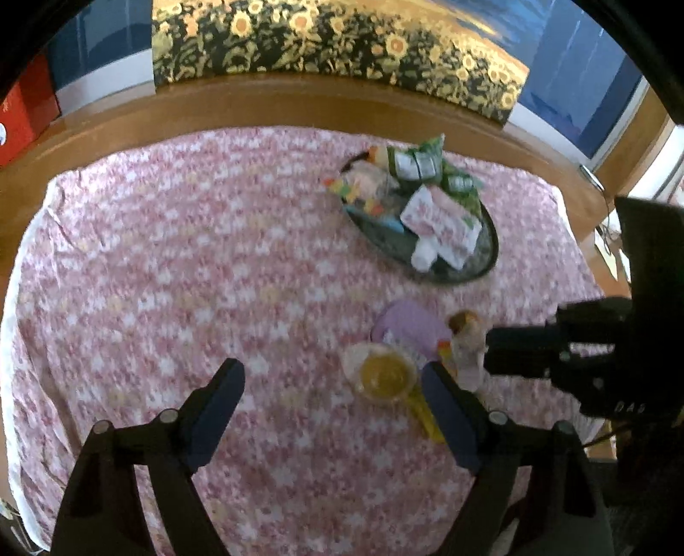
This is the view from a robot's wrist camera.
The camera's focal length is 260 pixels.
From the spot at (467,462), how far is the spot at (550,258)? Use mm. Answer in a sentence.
They're about 355mm apart.
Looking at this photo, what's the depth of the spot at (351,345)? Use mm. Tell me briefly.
169mm, roughly.
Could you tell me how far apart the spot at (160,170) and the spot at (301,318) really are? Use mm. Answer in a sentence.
It comes to 213mm.
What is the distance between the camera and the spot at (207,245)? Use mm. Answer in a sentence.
The camera is 186mm from the spot at (207,245).
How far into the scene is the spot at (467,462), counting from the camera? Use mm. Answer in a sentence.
It's roughly 60mm from the lens.
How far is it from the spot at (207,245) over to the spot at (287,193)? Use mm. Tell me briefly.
Roughly 86mm.
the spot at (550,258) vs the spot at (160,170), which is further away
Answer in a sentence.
The spot at (550,258) is more distant.
